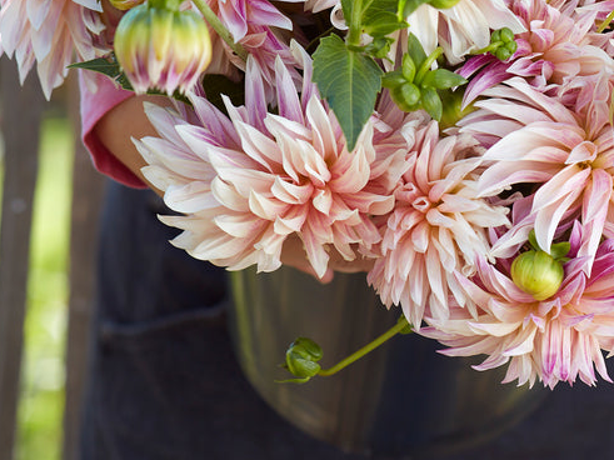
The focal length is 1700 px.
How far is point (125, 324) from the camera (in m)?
1.201
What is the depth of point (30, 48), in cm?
78.5
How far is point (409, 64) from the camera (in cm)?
71.7
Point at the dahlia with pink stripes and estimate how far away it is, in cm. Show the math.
Position in the image: (268, 174)
Endpoints: (138, 141), (390, 209)
Apparent size = √((390 − 138)² + (209 − 141)²) = 261 px
True size ≈ 11.4 cm
Distance from the camera = focal length × true size / apparent size = 1700 × 11.4 / 261 = 74.3 cm
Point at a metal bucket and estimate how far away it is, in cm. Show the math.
Position in the image: (373, 383)
Endpoints: (233, 310), (508, 428)
Apparent size = √((508 − 233)² + (428 − 310)²) = 299 px
True size ≈ 15.7 cm
Distance from the camera = focal length × true size / apparent size = 1700 × 15.7 / 299 = 89.3 cm
